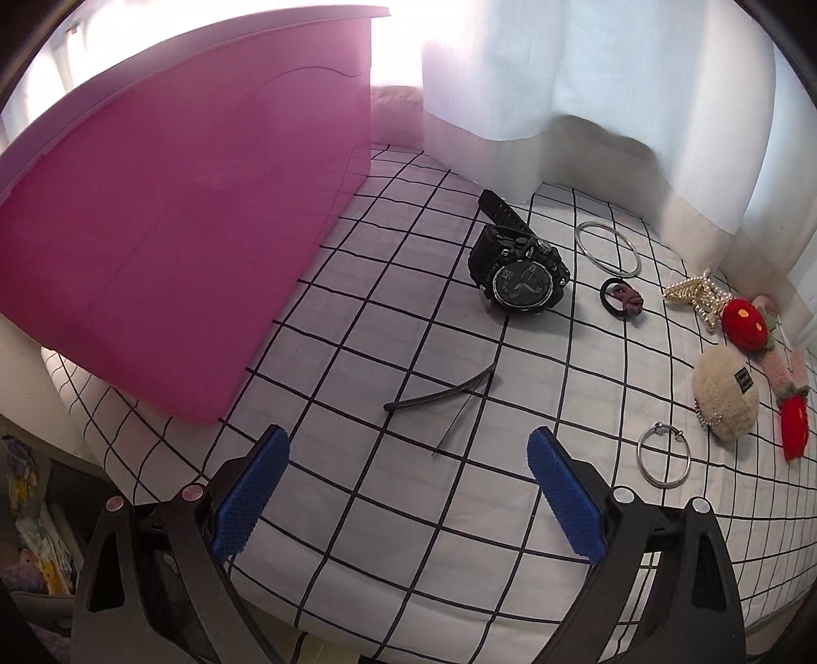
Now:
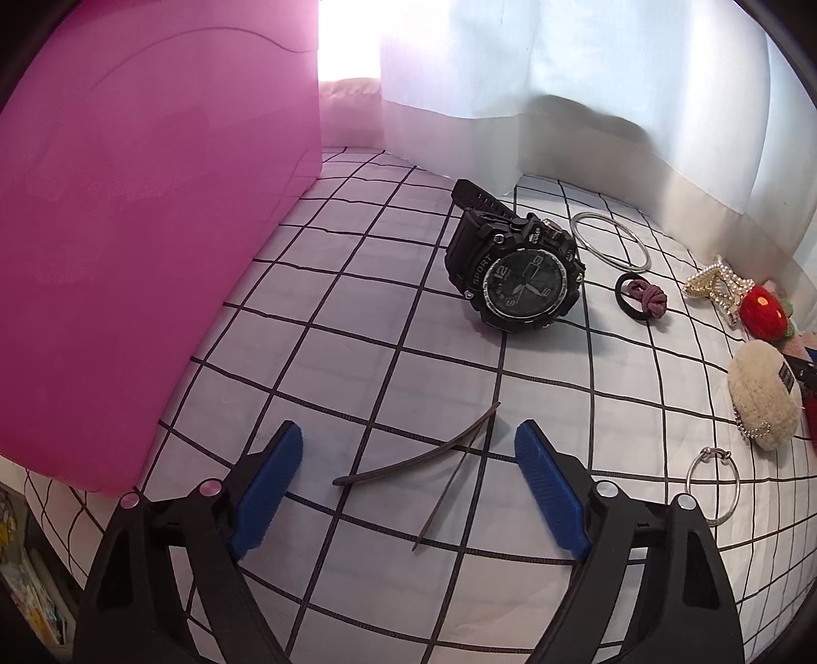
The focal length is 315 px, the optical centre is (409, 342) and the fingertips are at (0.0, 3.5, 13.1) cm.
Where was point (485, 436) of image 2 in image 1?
[486, 386]
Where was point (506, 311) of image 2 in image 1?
[508, 301]
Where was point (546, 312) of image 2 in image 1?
[537, 305]
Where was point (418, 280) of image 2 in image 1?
[447, 272]
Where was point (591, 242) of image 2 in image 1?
[588, 249]
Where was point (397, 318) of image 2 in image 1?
[430, 300]
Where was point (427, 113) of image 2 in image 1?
[462, 130]
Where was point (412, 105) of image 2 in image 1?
[450, 122]
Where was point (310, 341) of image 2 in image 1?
[367, 312]
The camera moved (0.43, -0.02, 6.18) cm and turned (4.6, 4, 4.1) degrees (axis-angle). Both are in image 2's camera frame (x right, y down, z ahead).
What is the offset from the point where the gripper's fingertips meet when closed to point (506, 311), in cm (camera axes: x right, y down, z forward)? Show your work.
Same point in image 1: (508, 301)
Lens distortion: too large to triangulate
Depth by eye ≈ 13.9 cm
Right of the camera = (x − centre x) × depth ÷ focal length = (506 − 409) × 13.9 ÷ 315 = 4.3 cm
Down from the camera = (y − centre y) × depth ÷ focal length = (311 − 342) × 13.9 ÷ 315 = -1.4 cm
From the fingertips = (right, down, depth) − fingertips = (4.3, -1.4, 13.9) − (0.0, 3.5, 13.1) = (4.3, -4.9, 0.8) cm
Between the fingers? no
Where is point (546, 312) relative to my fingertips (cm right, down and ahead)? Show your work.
Same point in image 1: (537, 305)
Lens distortion: small
With the camera's turn undone = (537, 305) rotated by (-4.6, -4, -4.1) degrees = (509, 323)
Disparity in x = 509 − 546 = -37 px
Pixels from centre = 509 − 409 = 100 px
Depth = (focal length × move right − pixels from centre × move ahead) ÷ disparity = (315 × 0.43 − 100 × 6.18) ÷ (-37) = (135.45 − 618) ÷ (-37) = -482.55 ÷ (-37) = 13.0 cm
Right of the camera ≈ 6.1 cm
Down from the camera ≈ -1.3 cm
From the fingertips = (right, down, depth) − fingertips = (6.1, -1.3, 13.0) − (0.0, 3.5, 13.1) = (6.1, -4.8, -0.1) cm
Between the fingers? no
